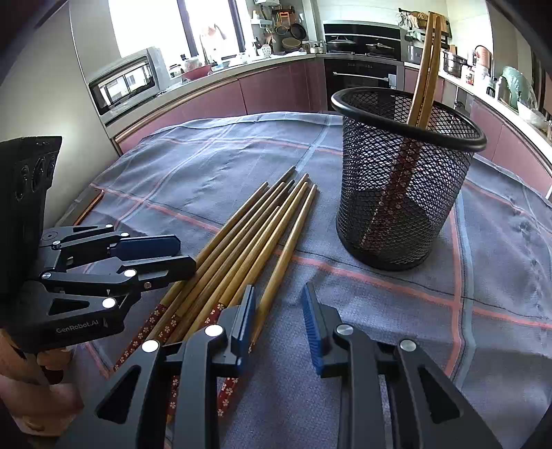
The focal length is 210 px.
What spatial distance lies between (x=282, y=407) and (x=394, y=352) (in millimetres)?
65

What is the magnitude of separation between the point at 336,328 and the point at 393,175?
0.071 m

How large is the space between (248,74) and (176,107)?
0.544 meters

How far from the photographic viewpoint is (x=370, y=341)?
6.7 cm

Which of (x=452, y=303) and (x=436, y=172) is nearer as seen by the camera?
(x=436, y=172)

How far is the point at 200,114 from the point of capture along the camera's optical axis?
741mm

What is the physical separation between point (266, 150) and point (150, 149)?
0.254m

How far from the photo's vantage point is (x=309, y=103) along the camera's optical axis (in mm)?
1782

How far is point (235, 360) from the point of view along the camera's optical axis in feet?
0.217

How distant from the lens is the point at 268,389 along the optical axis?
0.093m

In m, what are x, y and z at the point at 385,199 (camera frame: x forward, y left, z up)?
(0.096, -0.055, 0.020)

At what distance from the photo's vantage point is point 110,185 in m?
0.292

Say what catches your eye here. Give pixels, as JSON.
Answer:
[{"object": "microwave", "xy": [127, 83]}, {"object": "grey-blue checked cloth", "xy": [500, 262]}, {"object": "black mesh cup", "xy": [400, 176]}]

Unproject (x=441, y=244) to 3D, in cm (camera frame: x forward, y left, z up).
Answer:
(12.7, -12.7, -0.4)

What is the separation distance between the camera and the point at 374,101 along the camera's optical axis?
0.358 ft

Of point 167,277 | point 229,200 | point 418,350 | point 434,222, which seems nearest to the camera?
point 418,350

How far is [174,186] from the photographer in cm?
23.4

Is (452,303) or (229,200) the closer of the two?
(452,303)
